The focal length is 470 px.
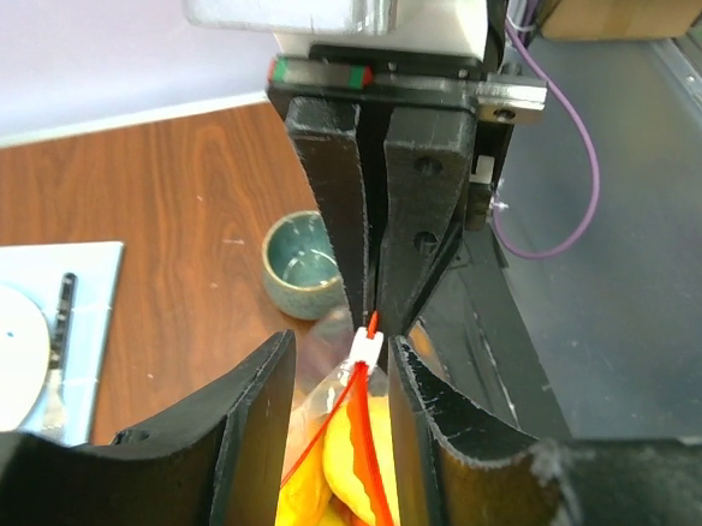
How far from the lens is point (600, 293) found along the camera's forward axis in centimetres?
53.8

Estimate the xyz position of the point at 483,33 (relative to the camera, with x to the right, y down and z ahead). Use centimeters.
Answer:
(3.6, -6.2, 12.4)

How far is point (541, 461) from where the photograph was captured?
3.3 centimetres

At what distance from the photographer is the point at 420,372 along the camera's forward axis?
4.19 inches

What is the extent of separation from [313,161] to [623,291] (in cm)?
52.0

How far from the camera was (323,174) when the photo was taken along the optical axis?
5.85 inches

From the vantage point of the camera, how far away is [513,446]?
2.50 inches

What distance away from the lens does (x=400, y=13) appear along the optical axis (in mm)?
117

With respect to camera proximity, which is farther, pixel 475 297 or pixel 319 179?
pixel 475 297

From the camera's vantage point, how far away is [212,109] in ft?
2.243

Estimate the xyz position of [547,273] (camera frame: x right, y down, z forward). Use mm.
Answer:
(235, 12, 552)

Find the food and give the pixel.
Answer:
(304, 503)

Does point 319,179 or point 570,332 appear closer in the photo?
point 319,179

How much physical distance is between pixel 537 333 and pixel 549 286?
63mm

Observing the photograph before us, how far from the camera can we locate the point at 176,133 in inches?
26.06

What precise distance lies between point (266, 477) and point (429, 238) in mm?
88

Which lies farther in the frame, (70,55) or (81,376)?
(70,55)

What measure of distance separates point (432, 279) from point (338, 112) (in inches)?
3.62
